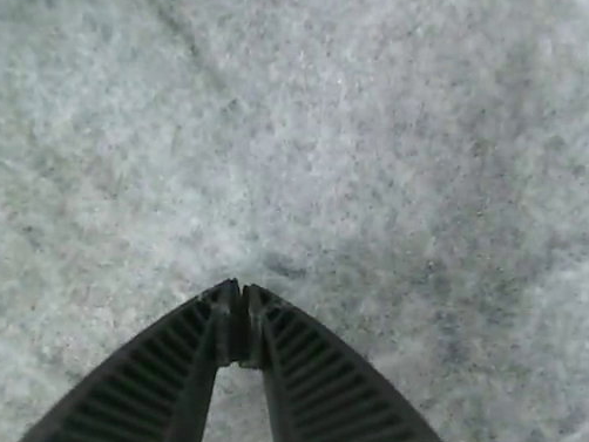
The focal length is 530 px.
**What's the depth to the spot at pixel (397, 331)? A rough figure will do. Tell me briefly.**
Estimated at 14 cm.

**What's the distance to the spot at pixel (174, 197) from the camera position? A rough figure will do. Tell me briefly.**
13 cm.

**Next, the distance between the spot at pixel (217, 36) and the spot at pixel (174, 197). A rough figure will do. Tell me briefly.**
Best guess: 4 cm.

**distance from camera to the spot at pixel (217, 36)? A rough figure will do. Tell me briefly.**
13 cm, roughly.

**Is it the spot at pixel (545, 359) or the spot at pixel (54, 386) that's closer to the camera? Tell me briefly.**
The spot at pixel (54, 386), it seems.

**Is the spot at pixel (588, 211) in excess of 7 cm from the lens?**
Yes

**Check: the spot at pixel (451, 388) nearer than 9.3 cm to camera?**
No

